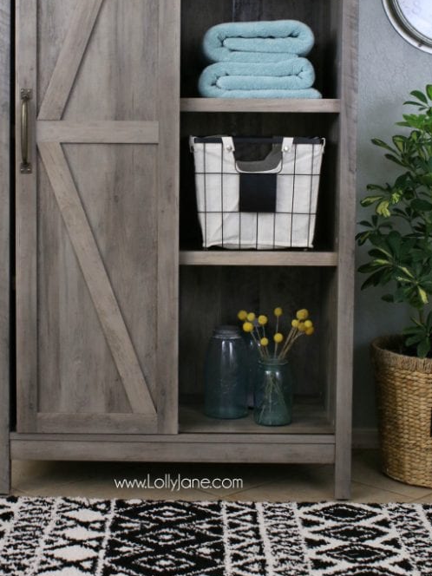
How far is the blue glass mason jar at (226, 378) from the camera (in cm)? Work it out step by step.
Edges: (226, 326), (226, 420)
True span ≈ 28.9 cm
Span in pixels = 420 − 326 = 94 px
Focal length ≈ 940 px
Depth = focal length × true span ÷ span in pixels = 940 × 28.9 ÷ 94 = 289.0 cm
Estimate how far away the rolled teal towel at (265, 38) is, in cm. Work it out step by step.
Edges: (201, 43), (314, 36)
True span ≈ 33.3 cm
Span in pixels = √((314 − 201)² + (43 − 36)²) = 113 px
Depth = focal length × true span ÷ span in pixels = 940 × 33.3 ÷ 113 = 277.0 cm
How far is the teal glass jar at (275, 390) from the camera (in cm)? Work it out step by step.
Edges: (273, 360), (272, 427)
True span ≈ 20.4 cm
Span in pixels = √((273 − 272)² + (427 − 360)²) = 67 px
Depth = focal length × true span ÷ span in pixels = 940 × 20.4 ÷ 67 = 286.2 cm
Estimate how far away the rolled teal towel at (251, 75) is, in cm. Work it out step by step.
Edges: (199, 76), (314, 76)
True span ≈ 34.0 cm
Span in pixels = 314 − 199 = 115 px
Depth = focal length × true span ÷ span in pixels = 940 × 34.0 ÷ 115 = 277.9 cm
